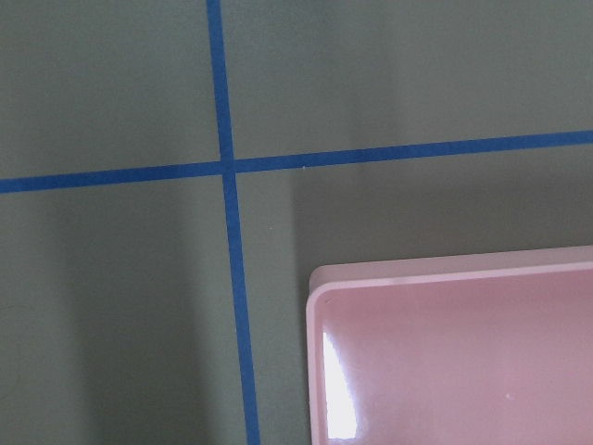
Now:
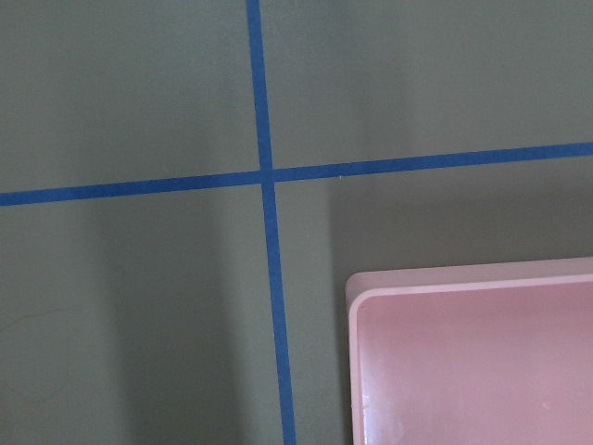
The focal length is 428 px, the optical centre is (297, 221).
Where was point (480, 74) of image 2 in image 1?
[445, 64]
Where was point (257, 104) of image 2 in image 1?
[217, 91]
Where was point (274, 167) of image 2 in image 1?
[235, 157]
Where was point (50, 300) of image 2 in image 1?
out of view
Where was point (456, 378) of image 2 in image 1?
[421, 371]
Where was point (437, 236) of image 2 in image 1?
[402, 228]
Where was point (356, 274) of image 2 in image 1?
[320, 267]
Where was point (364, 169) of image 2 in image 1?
[328, 159]
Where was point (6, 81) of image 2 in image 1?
out of view
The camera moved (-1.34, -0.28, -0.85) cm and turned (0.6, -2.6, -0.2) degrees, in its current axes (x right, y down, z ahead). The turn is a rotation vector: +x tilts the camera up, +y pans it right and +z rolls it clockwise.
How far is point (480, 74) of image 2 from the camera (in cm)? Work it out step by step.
In image 1: (445, 64)
Lens distortion: small
Corrected for the turn = (445, 64) rotated by (-0.6, 2.6, 0.2) degrees = (467, 67)
Parallax in x = 467 − 480 = -13 px
Pixels from centre = 467 − 297 = 170 px
Depth = (focal length × move right − pixels from centre × move ahead) ÷ parallax = (428 × (-1.34) − 170 × (-0.85)) ÷ (-13) = (-573.52 − (-144.5)) ÷ (-13) = -429.02 ÷ (-13) = 33.0 cm
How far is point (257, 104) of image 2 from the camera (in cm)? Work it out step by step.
In image 1: (217, 91)
Lens distortion: small
Corrected for the turn = (217, 91) rotated by (-0.6, 2.6, 0.2) degrees = (238, 97)
Parallax in x = 238 − 257 = -19 px
Pixels from centre = 238 − 297 = -59 px
Depth = (focal length × move right − pixels from centre × move ahead) ÷ parallax = (428 × (-1.34) − (-59) × (-0.85)) ÷ (-19) = (-573.52 − 50.15) ÷ (-19) = -623.67 ÷ (-19) = 32.8 cm
